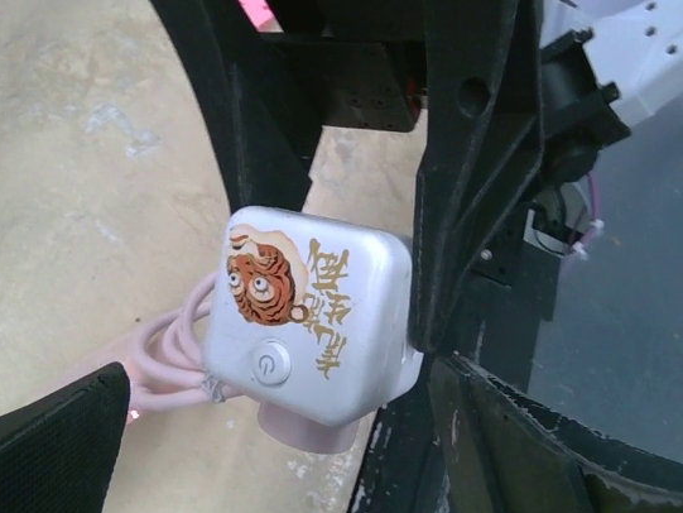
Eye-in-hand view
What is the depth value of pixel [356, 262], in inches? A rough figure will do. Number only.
6

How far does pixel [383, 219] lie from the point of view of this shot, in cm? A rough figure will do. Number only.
47

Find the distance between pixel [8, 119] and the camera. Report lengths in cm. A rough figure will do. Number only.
40

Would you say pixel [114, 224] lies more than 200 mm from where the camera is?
Yep

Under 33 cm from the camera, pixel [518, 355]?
Nope

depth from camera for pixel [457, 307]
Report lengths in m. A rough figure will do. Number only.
0.45

